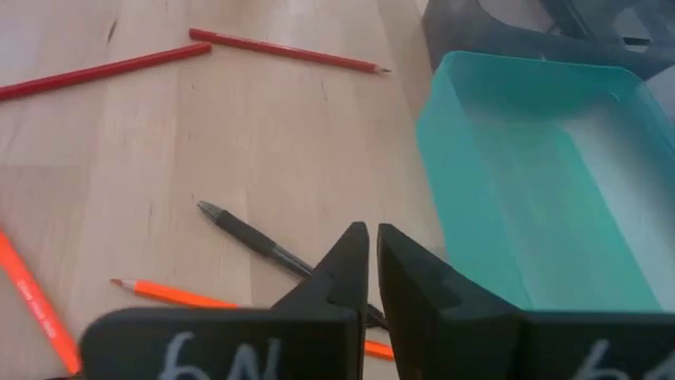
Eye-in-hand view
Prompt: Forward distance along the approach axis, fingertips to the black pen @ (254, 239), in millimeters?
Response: 94 millimeters

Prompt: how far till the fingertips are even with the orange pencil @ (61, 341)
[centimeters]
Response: 3.5 centimeters

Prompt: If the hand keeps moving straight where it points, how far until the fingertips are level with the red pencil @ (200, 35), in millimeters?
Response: 213 millimeters

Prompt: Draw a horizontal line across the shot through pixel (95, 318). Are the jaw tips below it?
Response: no

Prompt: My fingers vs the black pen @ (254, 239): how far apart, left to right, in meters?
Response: left 0.062 meters

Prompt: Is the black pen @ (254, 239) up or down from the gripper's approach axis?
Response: down

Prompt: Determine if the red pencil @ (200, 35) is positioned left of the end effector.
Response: yes

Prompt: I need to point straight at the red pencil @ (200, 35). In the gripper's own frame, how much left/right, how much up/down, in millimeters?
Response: left 124 millimeters, up 75 millimeters

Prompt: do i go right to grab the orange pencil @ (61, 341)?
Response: no

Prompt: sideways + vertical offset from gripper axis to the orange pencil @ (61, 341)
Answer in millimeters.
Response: left 148 millimeters, down 75 millimeters

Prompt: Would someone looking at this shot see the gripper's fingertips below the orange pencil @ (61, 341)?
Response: no

